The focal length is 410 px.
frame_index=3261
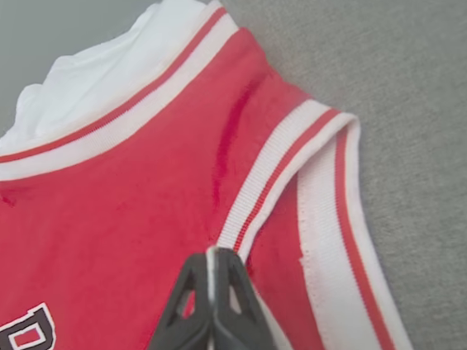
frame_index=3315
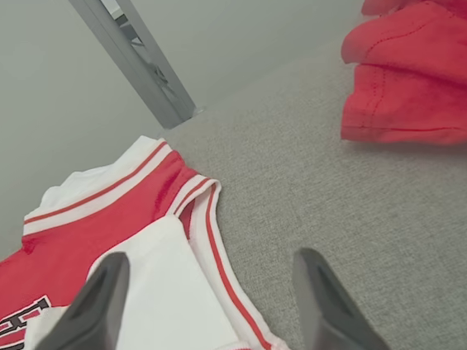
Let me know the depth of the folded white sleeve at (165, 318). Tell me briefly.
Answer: About 0.211 meters.
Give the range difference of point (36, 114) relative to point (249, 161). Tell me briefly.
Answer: Something like 0.345 meters.
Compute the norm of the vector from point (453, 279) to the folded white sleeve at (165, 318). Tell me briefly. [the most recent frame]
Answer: About 0.137 meters.
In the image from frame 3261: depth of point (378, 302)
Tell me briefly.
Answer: Approximately 0.118 meters.
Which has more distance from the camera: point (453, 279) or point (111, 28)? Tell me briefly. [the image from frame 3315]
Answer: Point (111, 28).
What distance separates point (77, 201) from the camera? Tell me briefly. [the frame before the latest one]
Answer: About 0.185 meters from the camera.
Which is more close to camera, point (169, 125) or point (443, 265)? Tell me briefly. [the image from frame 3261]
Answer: I'd say point (443, 265).
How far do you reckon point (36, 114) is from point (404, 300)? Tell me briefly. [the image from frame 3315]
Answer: About 0.622 meters apart.
